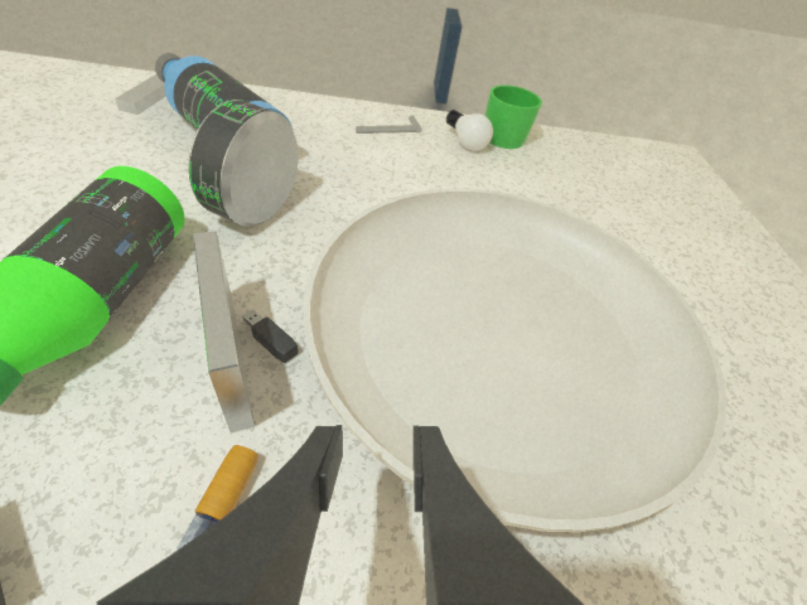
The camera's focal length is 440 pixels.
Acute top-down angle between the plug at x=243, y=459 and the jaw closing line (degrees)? 75
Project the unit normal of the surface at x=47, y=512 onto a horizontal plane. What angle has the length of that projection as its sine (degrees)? 0
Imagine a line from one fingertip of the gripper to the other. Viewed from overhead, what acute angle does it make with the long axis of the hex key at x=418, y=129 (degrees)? 18
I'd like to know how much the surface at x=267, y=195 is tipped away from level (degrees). 90
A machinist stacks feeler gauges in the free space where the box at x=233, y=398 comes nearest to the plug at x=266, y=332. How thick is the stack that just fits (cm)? 0.4
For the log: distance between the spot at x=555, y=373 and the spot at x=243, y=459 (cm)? 18.8
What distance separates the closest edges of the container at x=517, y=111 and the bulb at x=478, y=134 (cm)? 0.8
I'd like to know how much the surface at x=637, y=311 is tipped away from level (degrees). 29
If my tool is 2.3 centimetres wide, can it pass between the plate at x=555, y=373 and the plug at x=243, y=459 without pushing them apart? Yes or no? Yes.
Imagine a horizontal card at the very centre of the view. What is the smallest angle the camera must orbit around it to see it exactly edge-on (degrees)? 47
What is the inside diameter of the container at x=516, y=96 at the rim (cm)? 5.1
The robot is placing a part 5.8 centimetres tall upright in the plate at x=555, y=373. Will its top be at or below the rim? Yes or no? No.
